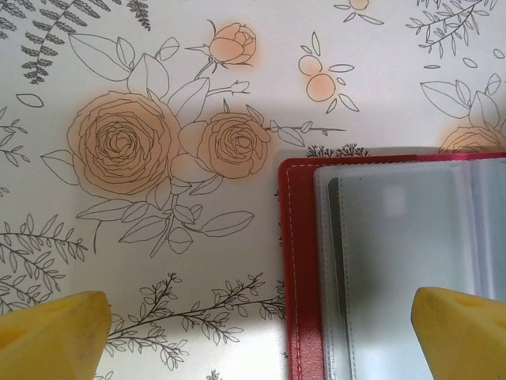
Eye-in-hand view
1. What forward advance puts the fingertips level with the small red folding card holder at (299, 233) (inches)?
1.2 inches
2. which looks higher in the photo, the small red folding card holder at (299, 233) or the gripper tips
the small red folding card holder at (299, 233)
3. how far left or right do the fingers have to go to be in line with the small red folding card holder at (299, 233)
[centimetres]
1.5 centimetres to the right
